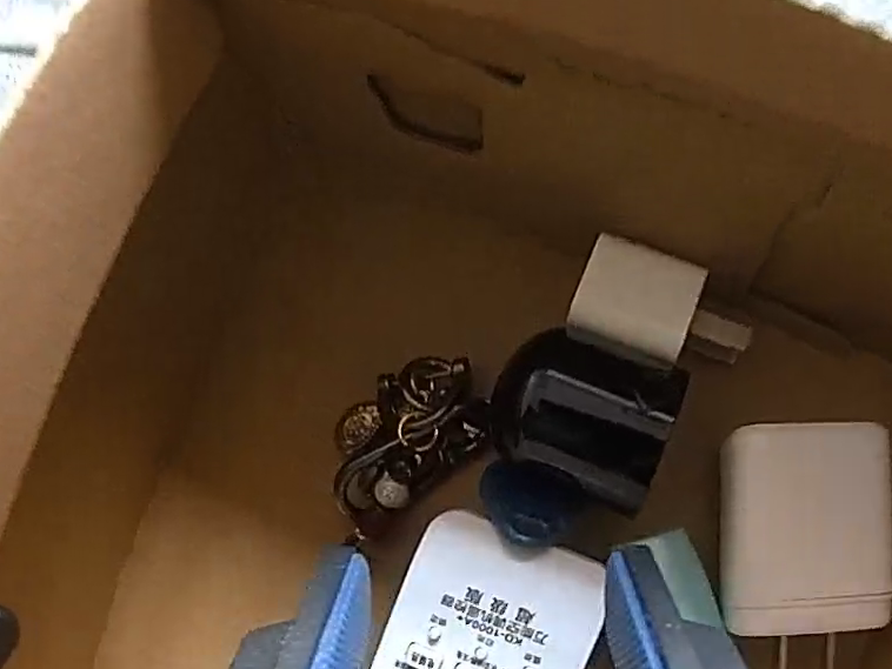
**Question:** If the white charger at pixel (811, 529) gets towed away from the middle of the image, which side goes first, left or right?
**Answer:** right

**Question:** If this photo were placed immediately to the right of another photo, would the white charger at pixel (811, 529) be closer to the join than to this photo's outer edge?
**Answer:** no

